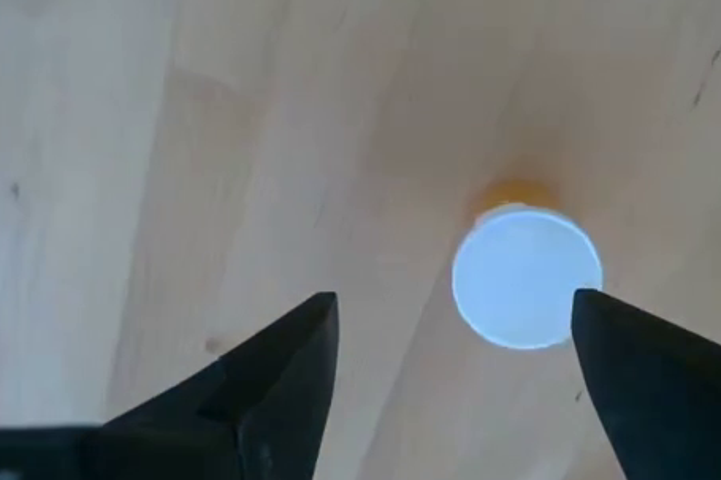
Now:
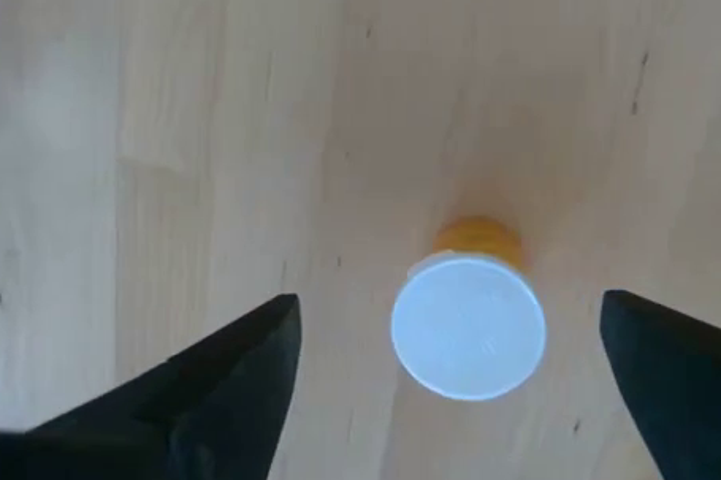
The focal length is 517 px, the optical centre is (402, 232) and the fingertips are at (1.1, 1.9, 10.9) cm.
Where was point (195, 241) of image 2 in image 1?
[235, 168]
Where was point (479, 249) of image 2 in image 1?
[541, 204]
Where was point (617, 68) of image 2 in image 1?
[685, 61]
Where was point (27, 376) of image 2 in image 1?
[31, 280]
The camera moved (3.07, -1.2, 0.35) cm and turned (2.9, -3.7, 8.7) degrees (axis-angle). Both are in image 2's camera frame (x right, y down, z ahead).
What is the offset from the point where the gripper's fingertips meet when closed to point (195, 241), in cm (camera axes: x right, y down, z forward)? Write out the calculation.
In image 1: (235, 168)
Lens distortion: small
Without the rotation = (235, 168) rotated by (-2.9, 3.7, -8.7) degrees = (266, 218)
Shift in x = 266 - 195 = 71 px
Pixels from centre = 266 - 402 = -136 px
Depth = (focal length · move right - pixels from centre · move ahead) / shift = (517 · 3.07 - (-136) · 0.35) / 71 = (1587.19 - (-47.6)) / 71 = 1634.79 / 71 = 23.0 cm
Right of the camera = (x - centre x) · depth / focal length = (195 - 402) · 23.0 / 517 = -9.2 cm
Down from the camera = (y - centre y) · depth / focal length = (241 - 232) · 23.0 / 517 = 0.4 cm
Offset = (right, down, depth) - fingertips = (-9.2, 0.4, 23.0) - (1.1, 1.9, 10.9) = (-10.3, -1.5, 12.1) cm
Would closing now pinch that exact spot? no
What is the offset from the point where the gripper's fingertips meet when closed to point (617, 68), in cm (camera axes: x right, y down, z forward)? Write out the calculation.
In image 1: (685, 61)
Lens distortion: small
Without the rotation = (685, 61) rotated by (-2.9, 3.7, -8.7) degrees = (696, 40)
Shift in x = 696 - 617 = 79 px
Pixels from centre = 696 - 402 = 294 px
Depth = (focal length · move right - pixels from centre · move ahead) / shift = (517 · 3.07 - 294 · 0.35) / 79 = (1587.19 - 102.9) / 79 = 1484.29 / 79 = 18.8 cm
Right of the camera = (x - centre x) · depth / focal length = (617 - 402) · 18.8 / 517 = 7.8 cm
Down from the camera = (y - centre y) · depth / focal length = (68 - 232) · 18.8 / 517 = -6.0 cm
Offset = (right, down, depth) - fingertips = (7.8, -6.0, 18.8) - (1.1, 1.9, 10.9) = (6.7, -7.9, 7.9) cm
Would closing now pinch that exact spot? no
